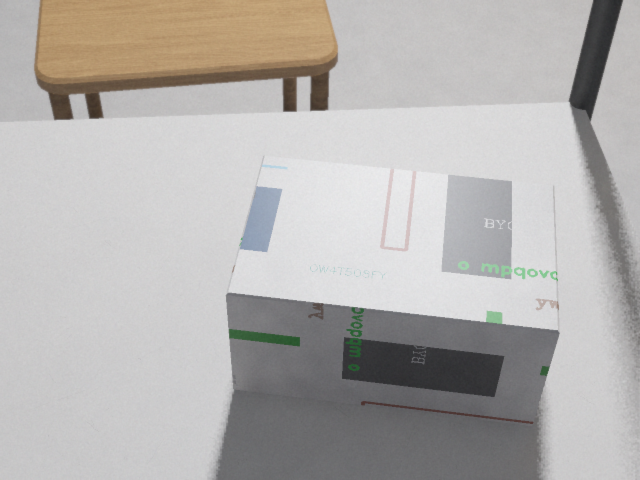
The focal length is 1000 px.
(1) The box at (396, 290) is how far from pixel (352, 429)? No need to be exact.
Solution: about 6 centimetres
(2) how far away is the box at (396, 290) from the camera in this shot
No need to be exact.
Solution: about 36 centimetres
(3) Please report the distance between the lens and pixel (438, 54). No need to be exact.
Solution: about 224 centimetres
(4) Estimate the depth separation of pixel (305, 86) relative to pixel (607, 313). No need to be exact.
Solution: about 171 centimetres
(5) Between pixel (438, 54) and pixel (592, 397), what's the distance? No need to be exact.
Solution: about 190 centimetres
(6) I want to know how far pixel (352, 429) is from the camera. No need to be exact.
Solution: about 39 centimetres
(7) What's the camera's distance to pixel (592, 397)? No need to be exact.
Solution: about 40 centimetres
